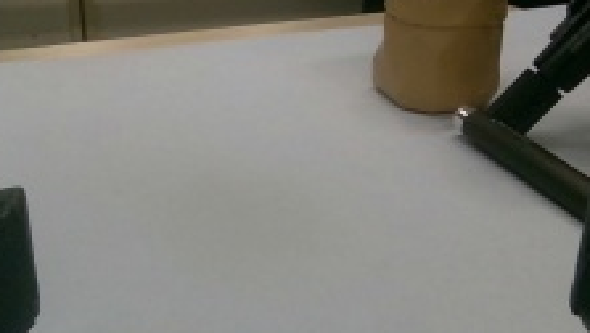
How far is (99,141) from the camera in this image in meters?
0.317

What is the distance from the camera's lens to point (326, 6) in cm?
178.5

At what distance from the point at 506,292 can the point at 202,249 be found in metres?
0.126

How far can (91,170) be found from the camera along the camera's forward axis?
11.45 inches

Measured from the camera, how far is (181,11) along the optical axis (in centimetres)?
159.3

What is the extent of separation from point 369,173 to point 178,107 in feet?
0.434

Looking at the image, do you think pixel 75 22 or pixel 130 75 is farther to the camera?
pixel 75 22

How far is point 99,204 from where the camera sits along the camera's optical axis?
26.4 cm

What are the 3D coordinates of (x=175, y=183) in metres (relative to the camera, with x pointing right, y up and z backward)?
(-0.061, -0.009, -0.287)

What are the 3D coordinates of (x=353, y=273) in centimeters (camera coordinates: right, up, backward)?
(2.3, -4.4, -23.9)

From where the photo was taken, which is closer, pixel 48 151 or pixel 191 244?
pixel 191 244

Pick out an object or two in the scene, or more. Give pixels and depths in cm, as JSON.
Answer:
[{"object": "comb handle", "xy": [533, 162], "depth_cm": 31.4}]

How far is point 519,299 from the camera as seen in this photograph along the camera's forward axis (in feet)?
0.773

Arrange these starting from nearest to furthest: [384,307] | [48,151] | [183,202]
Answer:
[384,307] < [183,202] < [48,151]

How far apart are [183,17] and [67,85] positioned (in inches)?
50.64

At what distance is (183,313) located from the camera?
0.210m

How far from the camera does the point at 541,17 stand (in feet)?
2.074

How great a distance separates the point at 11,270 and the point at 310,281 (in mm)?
162
